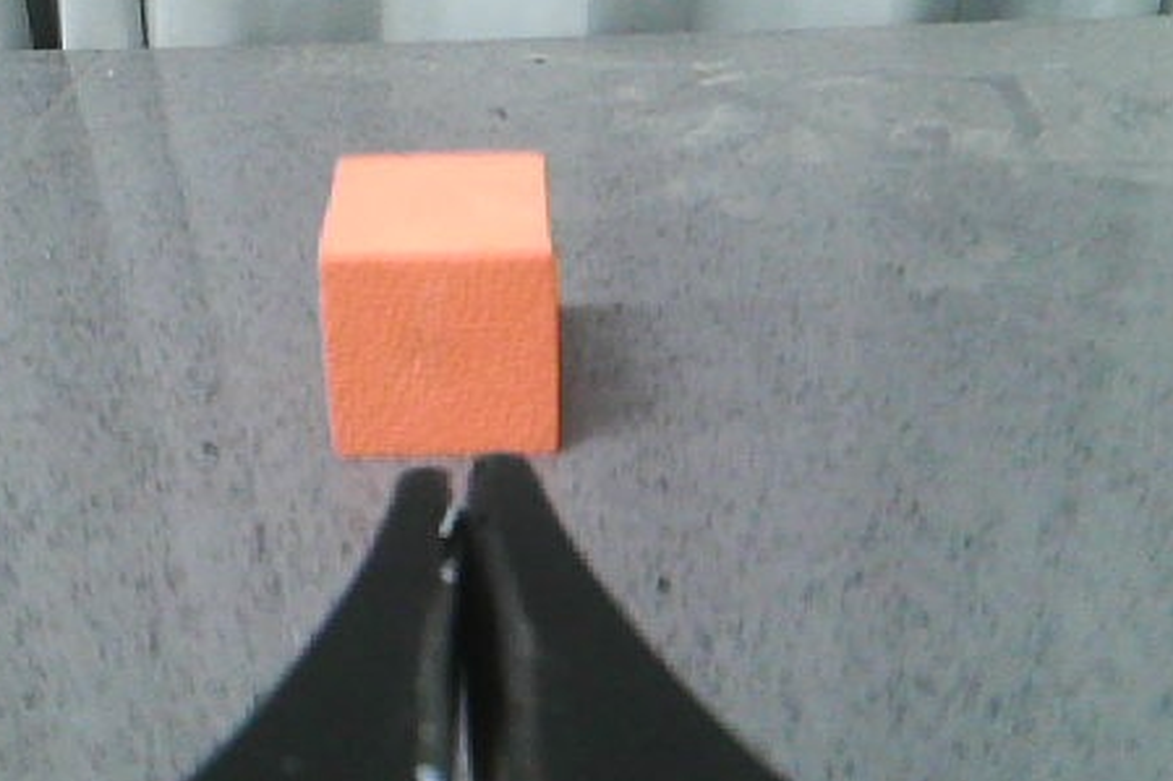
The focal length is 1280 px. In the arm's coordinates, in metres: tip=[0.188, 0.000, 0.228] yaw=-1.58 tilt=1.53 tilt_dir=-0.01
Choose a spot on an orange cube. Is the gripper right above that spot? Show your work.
Orange cube: at (442, 275)
Going straight down, the gripper lands: below the picture
Gap right in the picture ~ -0.011 m
Gap up in the picture ~ 0.188 m
Picture right, in the arm's axes = (cos(yaw), sin(yaw)) = (cos(-1.58), sin(-1.58)) = (-0.009, -1.000)
Picture up, in the arm's axes = (-sin(yaw), cos(yaw)) = (1.000, -0.009)
Move = gap right * picture right + gap up * picture up = -0.011 * (-0.009, -1.000) + 0.188 * (1.000, -0.009) = (0.188, 0.009) m
Target = tip + move = (0.188, 0.000) + (0.188, 0.009) = (0.376, 0.009) m
Length of the move = sqrt(0.188**2 + 0.009**2) = 0.188 m
Lined up (within 0.02 m)? 0.188 >= 0.02, so no
